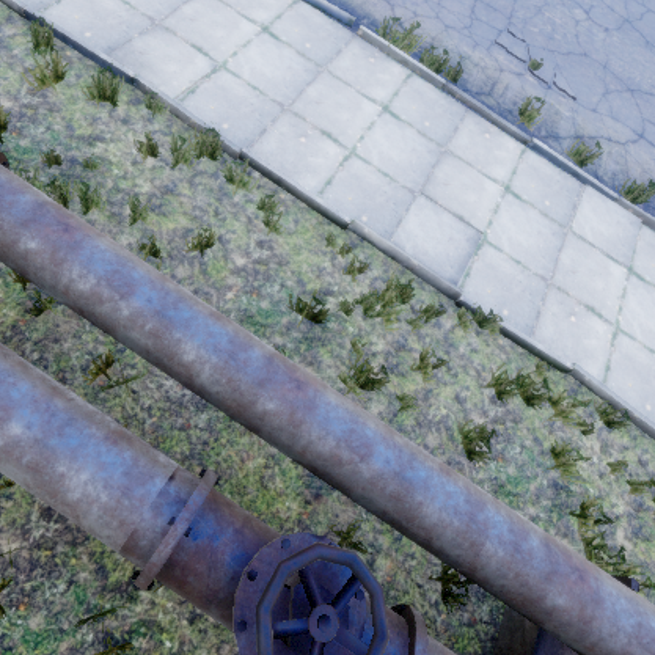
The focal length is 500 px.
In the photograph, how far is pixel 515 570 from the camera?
12.1 feet

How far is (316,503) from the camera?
4689mm

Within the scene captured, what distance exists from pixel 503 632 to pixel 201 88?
638 cm

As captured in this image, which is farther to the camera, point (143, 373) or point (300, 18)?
point (300, 18)

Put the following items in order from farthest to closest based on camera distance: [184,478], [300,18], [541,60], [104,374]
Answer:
[541,60], [300,18], [104,374], [184,478]

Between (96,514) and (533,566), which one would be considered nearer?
(96,514)

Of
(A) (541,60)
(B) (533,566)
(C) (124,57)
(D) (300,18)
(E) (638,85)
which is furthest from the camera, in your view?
(E) (638,85)

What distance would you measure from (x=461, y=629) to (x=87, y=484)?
3448 mm

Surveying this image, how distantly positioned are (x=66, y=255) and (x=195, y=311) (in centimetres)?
97

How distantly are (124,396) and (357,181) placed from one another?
140 inches

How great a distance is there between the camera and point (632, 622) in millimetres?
3791

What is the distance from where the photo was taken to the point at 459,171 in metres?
6.55

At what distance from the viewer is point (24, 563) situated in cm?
394

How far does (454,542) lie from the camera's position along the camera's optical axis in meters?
3.68

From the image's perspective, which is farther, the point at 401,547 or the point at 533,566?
the point at 401,547

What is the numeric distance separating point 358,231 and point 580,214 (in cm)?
345

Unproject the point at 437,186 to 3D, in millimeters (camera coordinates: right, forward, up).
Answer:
(1413, 6316, 1854)

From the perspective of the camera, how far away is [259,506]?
454cm

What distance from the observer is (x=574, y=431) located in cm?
574

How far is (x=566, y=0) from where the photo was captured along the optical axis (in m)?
8.96

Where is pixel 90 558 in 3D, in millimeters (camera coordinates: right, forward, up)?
(-1807, 4070, -1710)

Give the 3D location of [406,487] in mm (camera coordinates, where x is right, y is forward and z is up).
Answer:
(531, 3633, -1060)

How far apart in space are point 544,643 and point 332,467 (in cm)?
237
